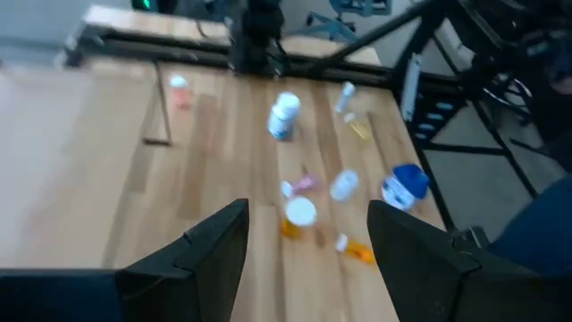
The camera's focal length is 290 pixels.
**Can you tell how far the white bottle seen at (284,111) is from the camera in mm? Reply in plain English.**
The camera is 540 millimetres from the white bottle seen at (284,111).

**sideways offset the white bottle seen at (284,111) vs gripper
Give it in mm. Reply in plain English.**
Just about 18 millimetres left.

